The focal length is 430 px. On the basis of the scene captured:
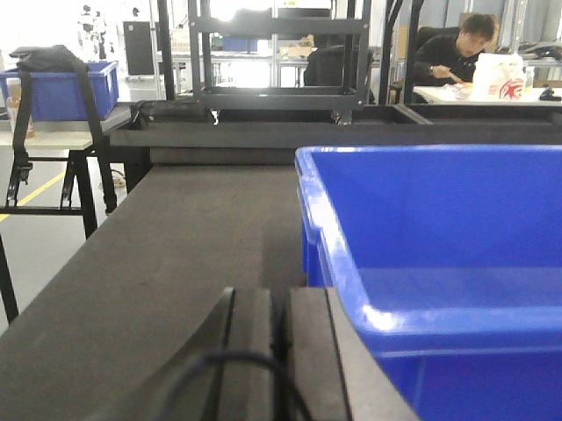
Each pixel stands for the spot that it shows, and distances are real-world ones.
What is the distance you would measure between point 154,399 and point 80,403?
0.40 m

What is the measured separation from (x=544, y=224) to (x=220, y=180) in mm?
650

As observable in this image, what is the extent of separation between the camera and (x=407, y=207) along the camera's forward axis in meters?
0.56

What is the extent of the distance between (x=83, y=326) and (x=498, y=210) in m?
0.53

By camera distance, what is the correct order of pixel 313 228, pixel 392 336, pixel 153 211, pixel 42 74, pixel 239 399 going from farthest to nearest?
pixel 42 74 → pixel 153 211 → pixel 313 228 → pixel 392 336 → pixel 239 399

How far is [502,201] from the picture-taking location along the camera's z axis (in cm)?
55.6

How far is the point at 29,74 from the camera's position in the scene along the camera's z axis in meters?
1.33

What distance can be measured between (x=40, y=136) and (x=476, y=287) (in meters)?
1.34

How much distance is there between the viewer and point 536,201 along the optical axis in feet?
1.82

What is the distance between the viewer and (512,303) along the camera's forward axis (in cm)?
51.0

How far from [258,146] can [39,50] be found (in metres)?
0.84

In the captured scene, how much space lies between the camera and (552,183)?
545 millimetres

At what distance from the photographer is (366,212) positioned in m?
0.57

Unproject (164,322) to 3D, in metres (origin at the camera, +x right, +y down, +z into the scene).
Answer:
(-0.126, 0.154, 0.510)

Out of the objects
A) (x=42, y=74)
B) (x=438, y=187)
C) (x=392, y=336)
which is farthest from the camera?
(x=42, y=74)

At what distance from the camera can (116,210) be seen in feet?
2.73

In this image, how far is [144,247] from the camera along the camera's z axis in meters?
0.69

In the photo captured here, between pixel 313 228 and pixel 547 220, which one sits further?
pixel 547 220

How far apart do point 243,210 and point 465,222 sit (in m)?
0.41

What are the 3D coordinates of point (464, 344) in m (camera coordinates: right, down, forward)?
(0.099, 0.079, 0.224)

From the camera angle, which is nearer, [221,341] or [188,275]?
[221,341]

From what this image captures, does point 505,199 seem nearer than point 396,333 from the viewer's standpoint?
No

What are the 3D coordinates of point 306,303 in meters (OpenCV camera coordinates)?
(0.008, 0.026, 0.099)
